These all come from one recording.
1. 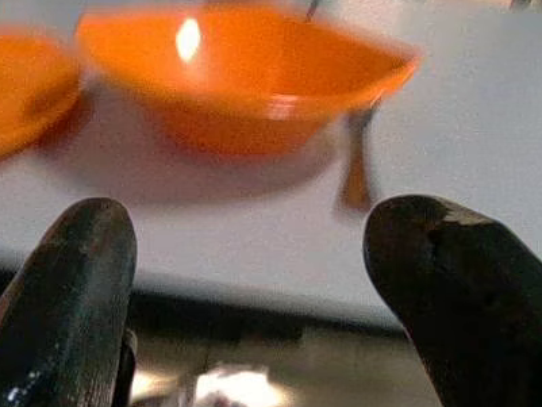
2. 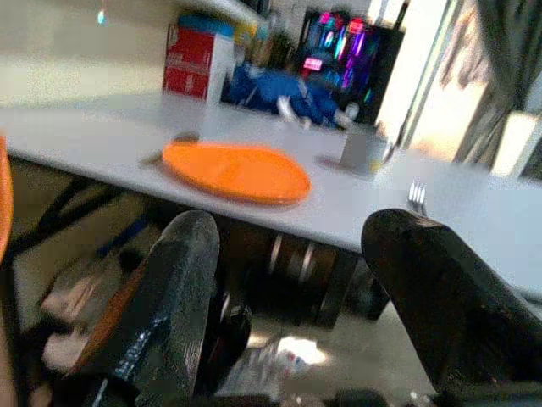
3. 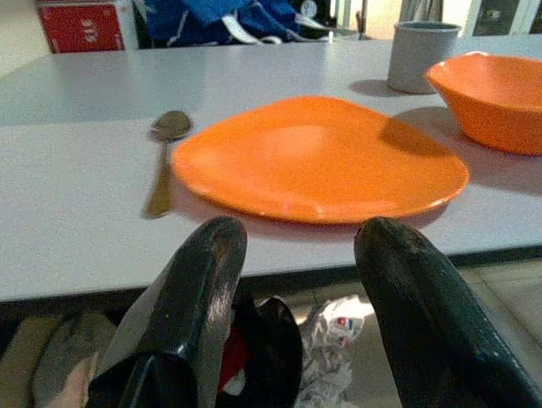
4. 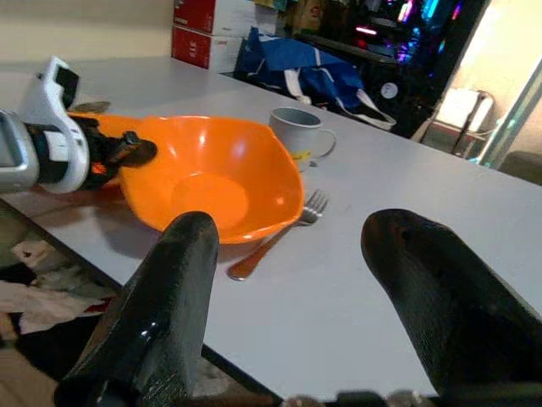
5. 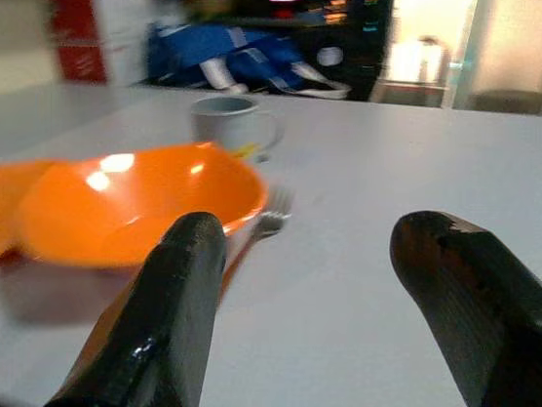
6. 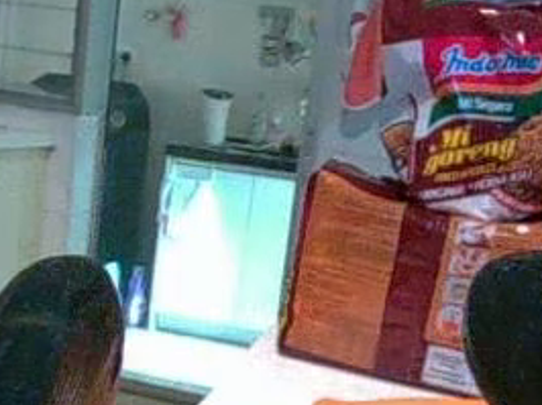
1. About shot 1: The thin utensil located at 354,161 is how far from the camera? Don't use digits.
Three hundred twenty-nine millimetres
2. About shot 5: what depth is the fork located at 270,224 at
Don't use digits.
Three hundred fifty-three millimetres
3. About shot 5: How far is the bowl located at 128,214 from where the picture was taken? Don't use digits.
Three hundred sixty millimetres
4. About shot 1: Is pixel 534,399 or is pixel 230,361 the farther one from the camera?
Pixel 230,361
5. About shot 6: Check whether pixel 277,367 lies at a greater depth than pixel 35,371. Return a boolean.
True
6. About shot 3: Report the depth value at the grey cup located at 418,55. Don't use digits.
Four hundred forty-six millimetres
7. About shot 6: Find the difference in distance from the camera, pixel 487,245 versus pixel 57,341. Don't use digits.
Three hundred ninety-six millimetres
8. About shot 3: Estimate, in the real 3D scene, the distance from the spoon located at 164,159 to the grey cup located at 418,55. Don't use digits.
Three hundred thirty-three millimetres
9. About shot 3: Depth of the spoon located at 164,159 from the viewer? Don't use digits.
Three hundred twenty-seven millimetres
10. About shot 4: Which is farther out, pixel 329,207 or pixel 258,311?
Pixel 329,207
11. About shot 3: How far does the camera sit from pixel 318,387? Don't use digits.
Eight hundred twenty-five millimetres
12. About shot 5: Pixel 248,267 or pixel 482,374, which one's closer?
Pixel 482,374
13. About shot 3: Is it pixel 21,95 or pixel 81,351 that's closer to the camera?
Pixel 21,95
